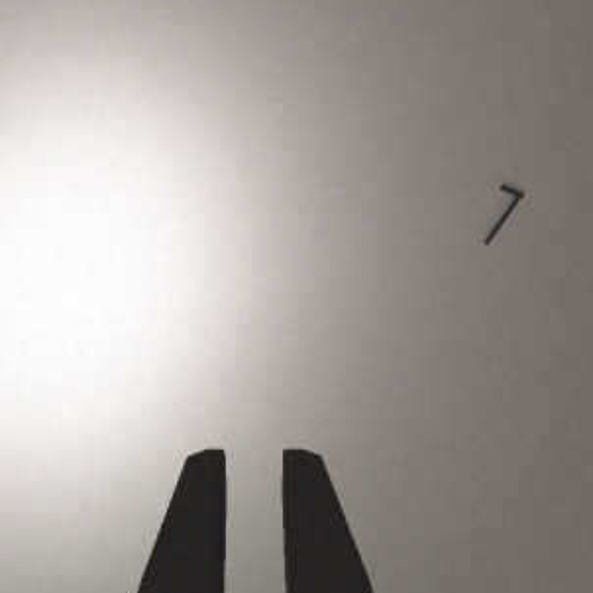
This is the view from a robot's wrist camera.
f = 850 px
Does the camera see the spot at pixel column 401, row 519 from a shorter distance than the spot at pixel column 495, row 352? No
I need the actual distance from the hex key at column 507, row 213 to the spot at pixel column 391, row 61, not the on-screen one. It's about 0.108 m.
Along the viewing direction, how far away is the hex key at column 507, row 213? Roughly 0.461 m.
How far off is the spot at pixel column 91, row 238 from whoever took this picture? Roughly 0.462 m from the viewpoint.
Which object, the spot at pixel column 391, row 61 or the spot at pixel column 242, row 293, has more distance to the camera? The spot at pixel column 242, row 293 is the farther one.
